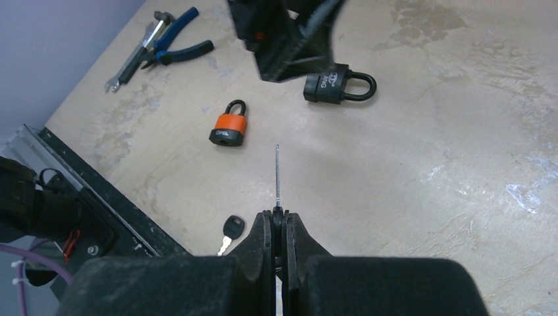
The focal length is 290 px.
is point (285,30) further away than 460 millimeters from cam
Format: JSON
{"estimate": false}

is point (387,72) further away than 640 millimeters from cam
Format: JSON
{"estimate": false}

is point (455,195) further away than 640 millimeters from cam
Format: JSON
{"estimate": false}

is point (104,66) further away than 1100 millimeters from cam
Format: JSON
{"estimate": false}

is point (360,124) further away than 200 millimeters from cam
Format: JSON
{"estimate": true}

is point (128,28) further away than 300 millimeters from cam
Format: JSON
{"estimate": true}

